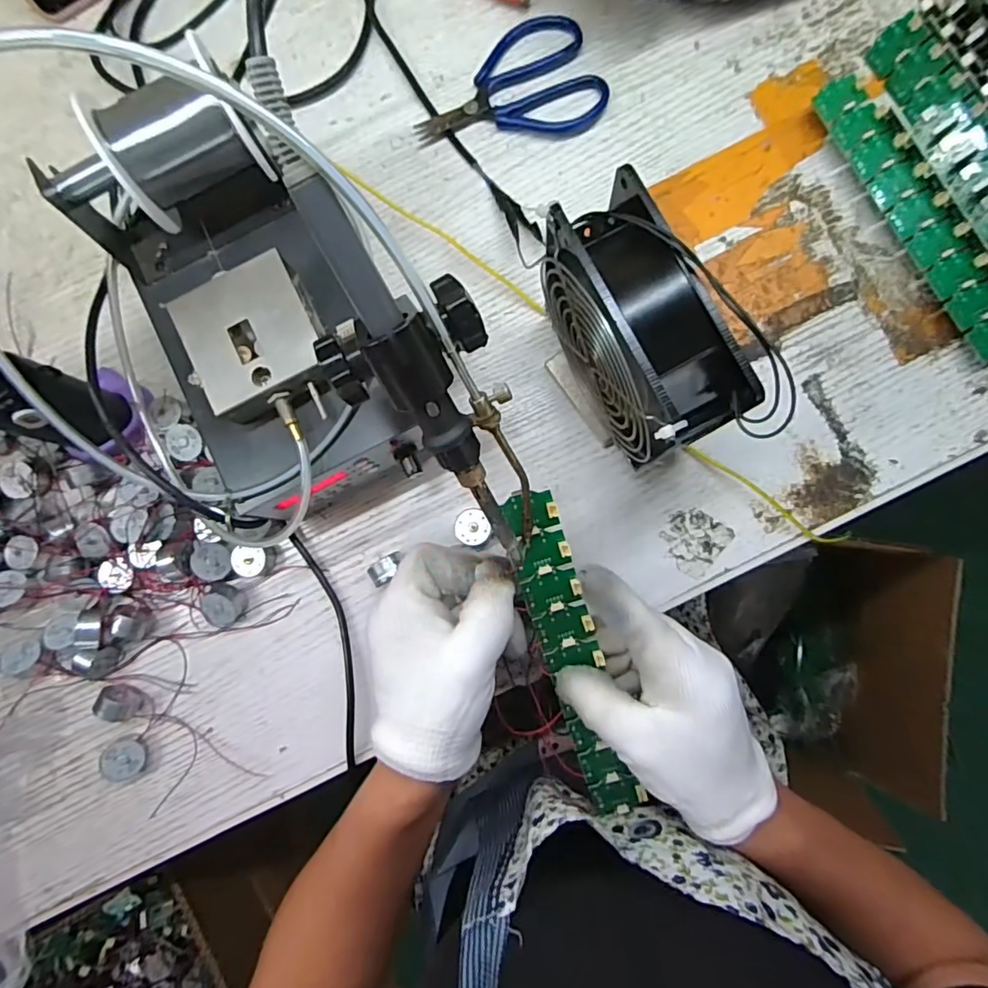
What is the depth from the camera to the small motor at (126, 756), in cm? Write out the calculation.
Edges: (99, 759), (148, 759)
Real size across the line of sight ≈ 3.1 cm
Size in the image = 148 − 99 = 49 px
Focal length ≈ 540 px
Depth = focal length × real size / size in the image = 540 × 3.1 / 49 = 34.2 cm
